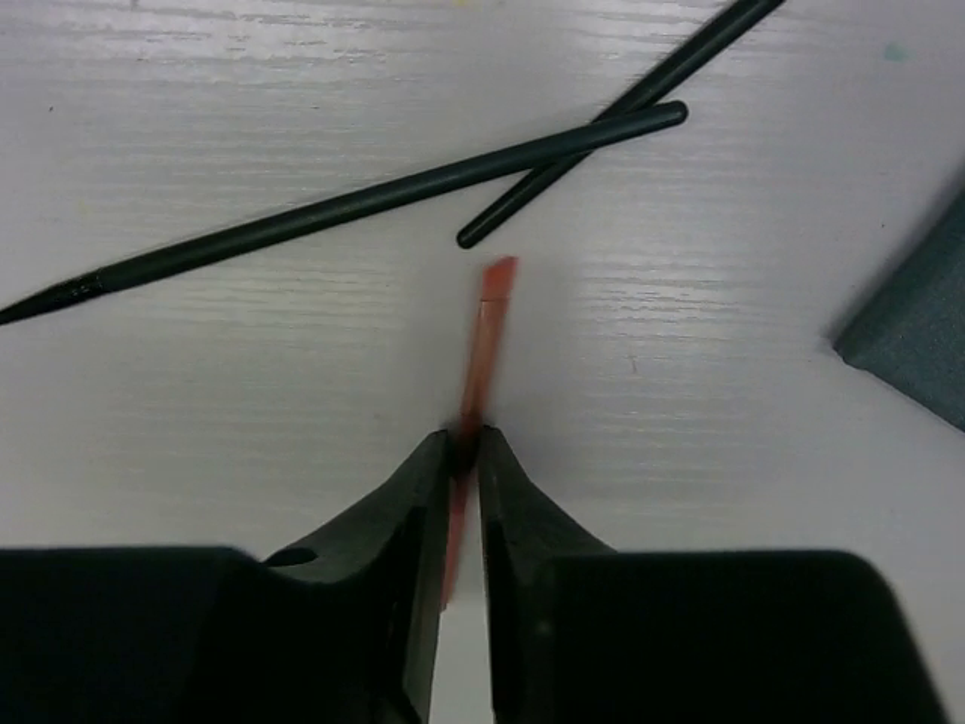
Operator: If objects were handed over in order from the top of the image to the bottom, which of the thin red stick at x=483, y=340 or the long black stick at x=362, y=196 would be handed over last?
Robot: The thin red stick
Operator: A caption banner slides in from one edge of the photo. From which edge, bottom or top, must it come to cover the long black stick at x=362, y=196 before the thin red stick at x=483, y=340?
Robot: Top
